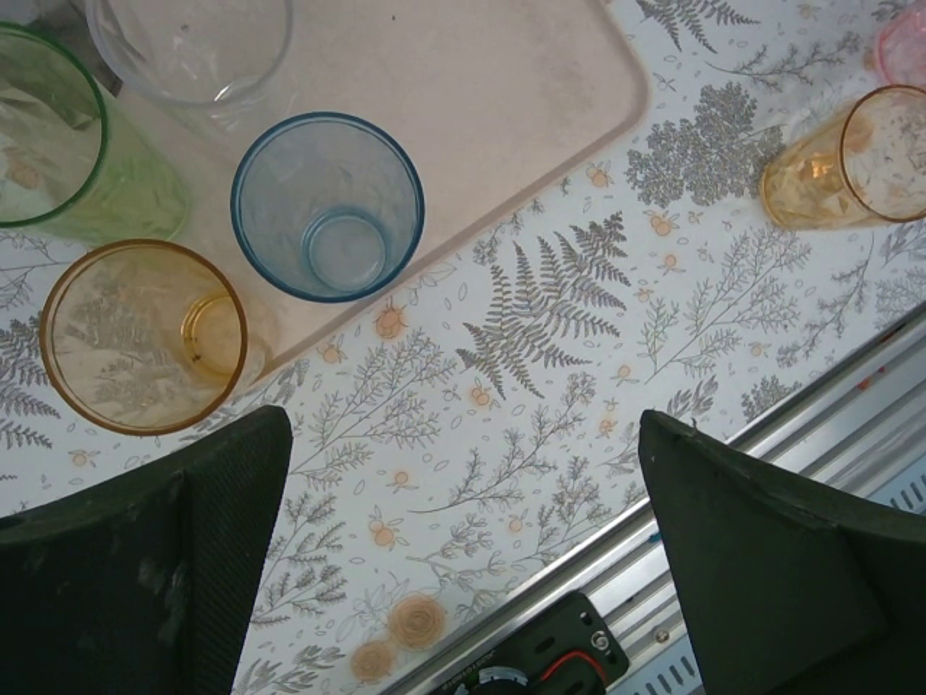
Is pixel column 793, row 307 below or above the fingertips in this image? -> above
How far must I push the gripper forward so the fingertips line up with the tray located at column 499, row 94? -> ~31.0 centimeters
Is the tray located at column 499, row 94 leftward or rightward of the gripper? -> right
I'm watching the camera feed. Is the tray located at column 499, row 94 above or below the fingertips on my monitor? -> above
